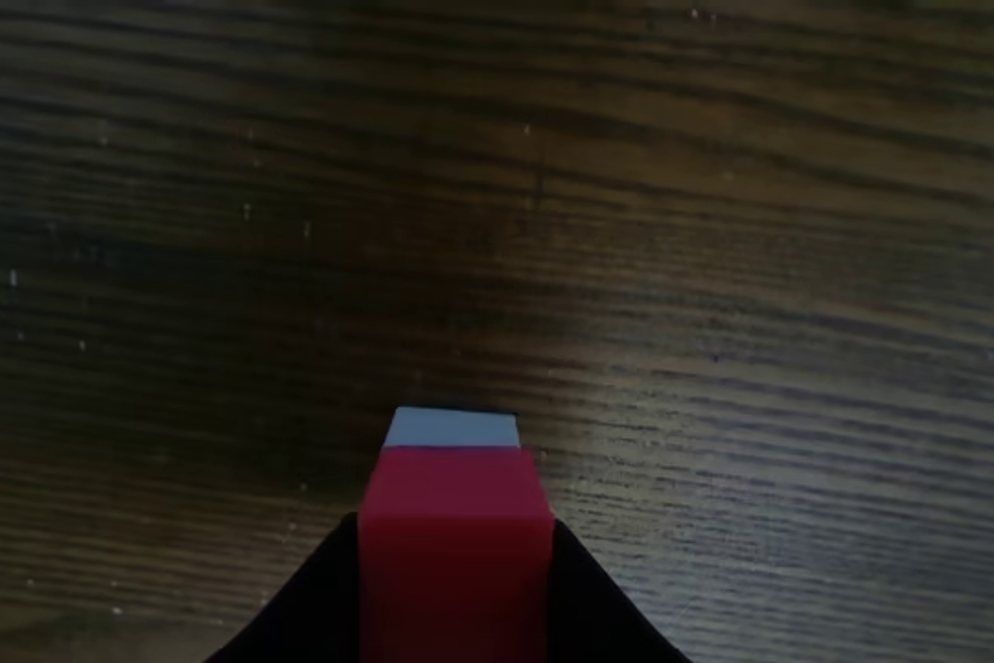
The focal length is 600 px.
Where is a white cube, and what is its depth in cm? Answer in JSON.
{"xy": [453, 430], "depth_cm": 12.1}
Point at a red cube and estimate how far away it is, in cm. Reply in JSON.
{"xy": [457, 566], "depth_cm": 8.2}
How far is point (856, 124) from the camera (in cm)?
11.9
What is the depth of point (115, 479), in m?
0.136
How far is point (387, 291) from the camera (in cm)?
12.7
